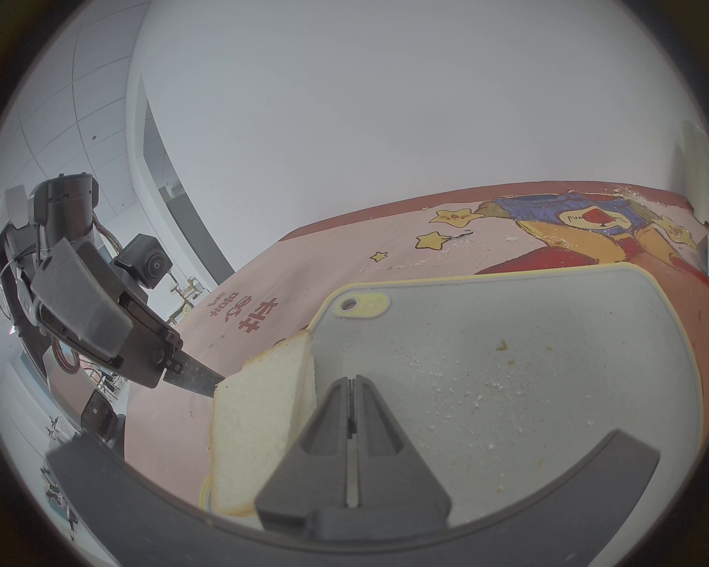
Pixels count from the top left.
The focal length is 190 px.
closer to viewer the cutting board at column 516, row 355 vs point column 242, row 199 = The cutting board at column 516, row 355
Distance (the cutting board at column 516, row 355, point column 400, row 160) = 38.5 cm
straight-line distance point column 413, row 437 to point column 433, row 303 = 8.0 cm
